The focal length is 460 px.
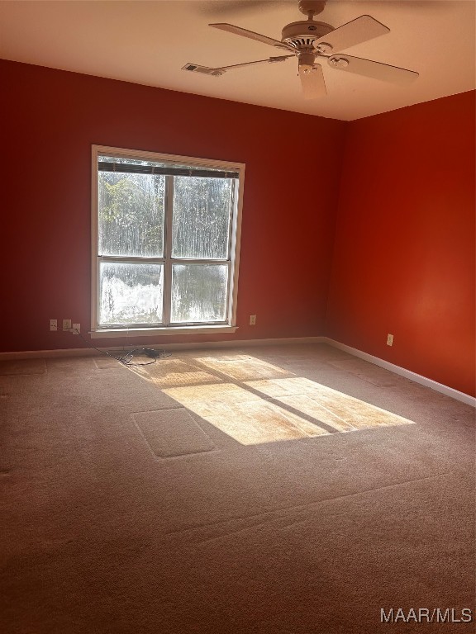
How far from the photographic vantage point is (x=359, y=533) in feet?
6.99

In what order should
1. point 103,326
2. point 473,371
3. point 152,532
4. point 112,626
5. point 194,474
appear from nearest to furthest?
point 112,626 < point 152,532 < point 194,474 < point 473,371 < point 103,326

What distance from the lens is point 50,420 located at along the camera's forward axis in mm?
3049

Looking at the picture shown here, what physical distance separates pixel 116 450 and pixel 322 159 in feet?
12.7

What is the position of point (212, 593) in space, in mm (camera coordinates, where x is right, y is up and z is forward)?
(-95, -1040, 1729)

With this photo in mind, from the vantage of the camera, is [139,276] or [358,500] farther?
[139,276]

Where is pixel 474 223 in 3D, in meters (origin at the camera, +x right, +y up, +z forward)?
(1.92, 0.76, 3.74)

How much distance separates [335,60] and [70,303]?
10.0 ft

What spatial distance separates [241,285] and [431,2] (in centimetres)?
311

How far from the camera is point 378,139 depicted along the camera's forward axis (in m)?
4.72

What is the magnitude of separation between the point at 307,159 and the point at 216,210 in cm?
119

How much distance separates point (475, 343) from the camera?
12.4 ft

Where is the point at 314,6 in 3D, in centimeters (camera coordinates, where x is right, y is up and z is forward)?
(40, 163, 242)

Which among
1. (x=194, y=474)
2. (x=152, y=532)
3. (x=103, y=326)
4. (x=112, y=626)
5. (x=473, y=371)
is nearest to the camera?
(x=112, y=626)

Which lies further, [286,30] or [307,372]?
[307,372]

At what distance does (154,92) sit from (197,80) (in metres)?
0.53

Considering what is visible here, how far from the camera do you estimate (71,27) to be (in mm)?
2936

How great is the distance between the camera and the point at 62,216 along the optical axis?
4148 mm

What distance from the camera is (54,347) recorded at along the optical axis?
4.35 meters

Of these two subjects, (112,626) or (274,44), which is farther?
(274,44)

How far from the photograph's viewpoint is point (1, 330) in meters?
4.12

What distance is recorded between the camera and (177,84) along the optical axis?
4.11 m

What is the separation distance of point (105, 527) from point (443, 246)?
347 cm
